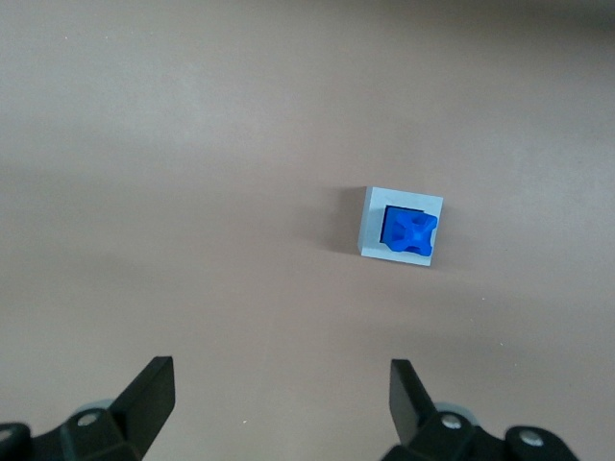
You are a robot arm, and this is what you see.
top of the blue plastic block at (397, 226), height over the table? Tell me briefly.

It reaches 5.9 in.

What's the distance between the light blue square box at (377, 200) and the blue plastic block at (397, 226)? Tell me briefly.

Around 2.6 in, point to point.

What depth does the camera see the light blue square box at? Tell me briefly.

The camera is 18.5 in from the light blue square box.

